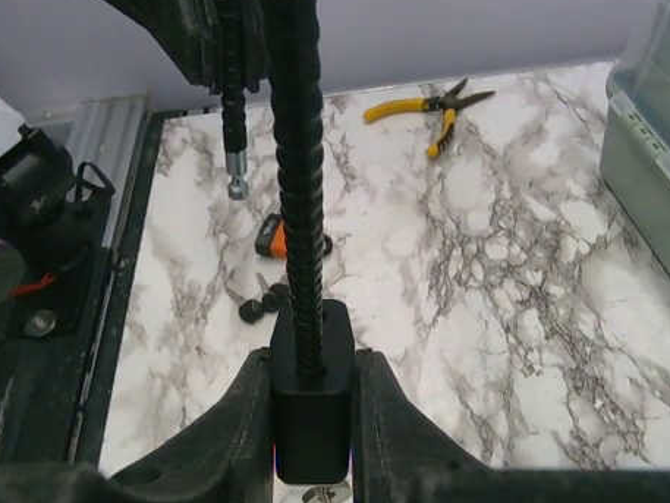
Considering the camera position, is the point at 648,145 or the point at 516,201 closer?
the point at 648,145

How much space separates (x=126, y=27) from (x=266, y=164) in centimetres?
26.1

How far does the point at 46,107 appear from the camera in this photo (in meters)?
0.809

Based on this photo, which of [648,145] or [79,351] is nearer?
[648,145]

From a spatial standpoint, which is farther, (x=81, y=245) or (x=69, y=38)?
(x=69, y=38)

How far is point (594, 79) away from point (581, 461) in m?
0.497

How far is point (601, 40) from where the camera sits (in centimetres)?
77.8

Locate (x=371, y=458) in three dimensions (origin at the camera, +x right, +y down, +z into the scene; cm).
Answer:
(0.6, 3.1, 8.5)

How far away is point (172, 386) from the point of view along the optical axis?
0.492m

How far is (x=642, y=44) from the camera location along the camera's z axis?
0.479 m

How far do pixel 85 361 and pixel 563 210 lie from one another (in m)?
0.482

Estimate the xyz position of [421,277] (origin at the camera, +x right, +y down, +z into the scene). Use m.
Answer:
(0.082, 0.025, 0.539)

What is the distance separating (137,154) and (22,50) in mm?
201

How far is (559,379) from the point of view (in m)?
0.453

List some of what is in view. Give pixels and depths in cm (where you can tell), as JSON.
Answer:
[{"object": "silver key", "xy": [329, 499], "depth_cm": 40.9}, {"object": "ribbed black cable", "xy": [295, 153]}, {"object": "orange padlock", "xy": [270, 236], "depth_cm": 56.7}]

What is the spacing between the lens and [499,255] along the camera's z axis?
21.49 inches

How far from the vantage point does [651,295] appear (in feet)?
1.627

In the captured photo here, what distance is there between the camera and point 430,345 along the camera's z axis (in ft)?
1.605
